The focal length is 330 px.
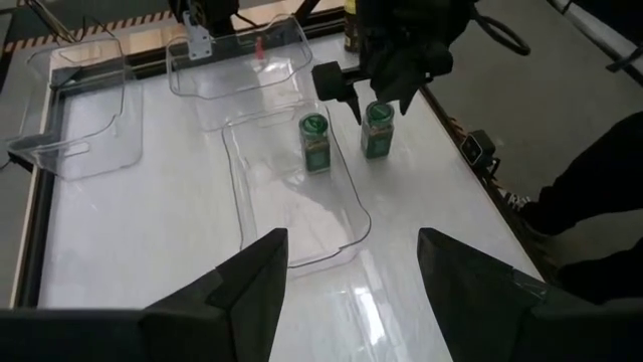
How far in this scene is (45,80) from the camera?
0.694 meters

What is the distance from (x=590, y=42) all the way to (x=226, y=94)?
2.421 m

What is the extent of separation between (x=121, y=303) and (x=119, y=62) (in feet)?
1.759

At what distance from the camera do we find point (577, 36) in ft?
6.780

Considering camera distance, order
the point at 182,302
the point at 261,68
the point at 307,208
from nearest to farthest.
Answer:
the point at 182,302 < the point at 307,208 < the point at 261,68

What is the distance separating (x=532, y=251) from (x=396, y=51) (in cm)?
36.9

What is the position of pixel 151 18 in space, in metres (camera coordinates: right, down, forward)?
(-1.266, -1.211, 2.355)

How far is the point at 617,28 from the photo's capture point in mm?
1966

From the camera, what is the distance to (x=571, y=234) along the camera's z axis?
1.353 m

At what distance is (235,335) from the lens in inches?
2.45

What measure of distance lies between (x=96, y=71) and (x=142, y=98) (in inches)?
5.56

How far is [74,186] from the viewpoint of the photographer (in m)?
0.581

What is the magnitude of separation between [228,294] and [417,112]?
2.089 feet

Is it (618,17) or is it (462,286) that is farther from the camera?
(618,17)

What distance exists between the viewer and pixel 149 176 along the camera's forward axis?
1.925ft

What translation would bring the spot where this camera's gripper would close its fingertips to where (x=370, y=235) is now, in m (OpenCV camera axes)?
(0.063, 0.063, 0.408)

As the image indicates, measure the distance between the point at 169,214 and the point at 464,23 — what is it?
0.511m

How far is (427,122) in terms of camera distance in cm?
63.1

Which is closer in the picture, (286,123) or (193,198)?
(193,198)

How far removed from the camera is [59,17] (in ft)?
7.903

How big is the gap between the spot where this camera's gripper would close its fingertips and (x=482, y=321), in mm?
47

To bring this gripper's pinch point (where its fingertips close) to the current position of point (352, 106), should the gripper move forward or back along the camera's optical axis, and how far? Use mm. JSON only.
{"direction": "forward", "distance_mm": 365}

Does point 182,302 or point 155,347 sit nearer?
point 155,347

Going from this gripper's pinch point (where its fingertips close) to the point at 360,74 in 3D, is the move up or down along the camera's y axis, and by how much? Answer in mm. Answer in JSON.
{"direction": "up", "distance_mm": 166}

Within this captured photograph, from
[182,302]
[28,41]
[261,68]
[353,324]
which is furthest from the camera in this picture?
[28,41]

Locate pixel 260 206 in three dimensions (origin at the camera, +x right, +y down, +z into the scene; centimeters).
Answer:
(-10.7, 3.8, 54.8)

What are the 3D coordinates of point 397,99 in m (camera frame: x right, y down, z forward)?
(0.092, -0.108, 0.412)
